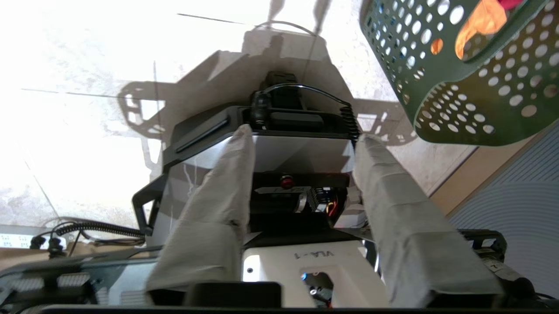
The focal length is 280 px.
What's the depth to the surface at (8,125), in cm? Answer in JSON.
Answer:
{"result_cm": 66.2}
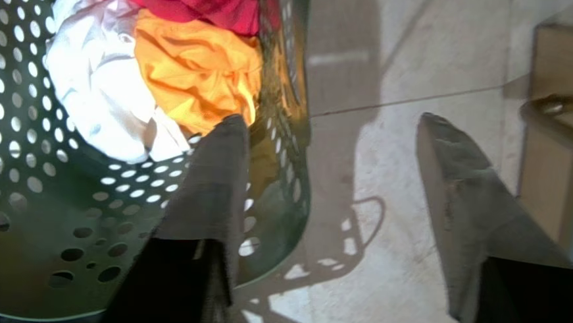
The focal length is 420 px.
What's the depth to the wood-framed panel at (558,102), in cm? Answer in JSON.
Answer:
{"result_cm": 56.4}
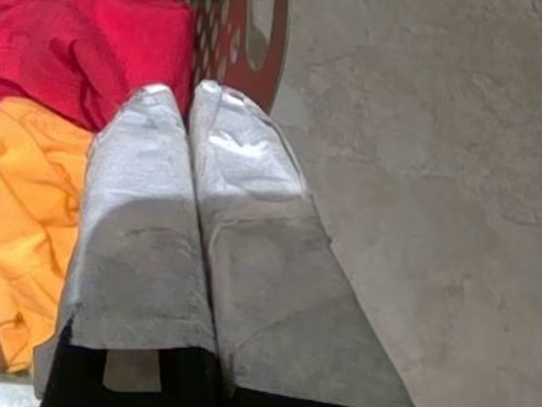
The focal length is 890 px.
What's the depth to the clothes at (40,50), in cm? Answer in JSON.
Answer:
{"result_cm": 55.0}
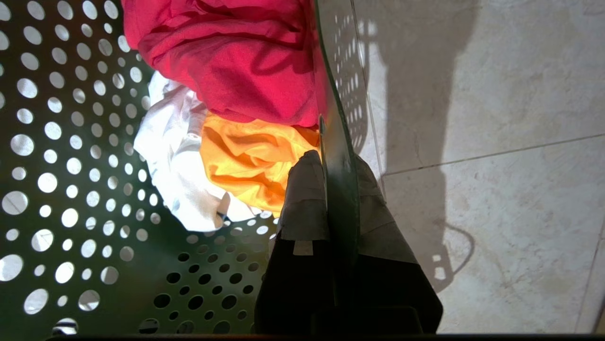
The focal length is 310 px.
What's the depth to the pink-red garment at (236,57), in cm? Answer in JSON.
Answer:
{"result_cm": 26.5}
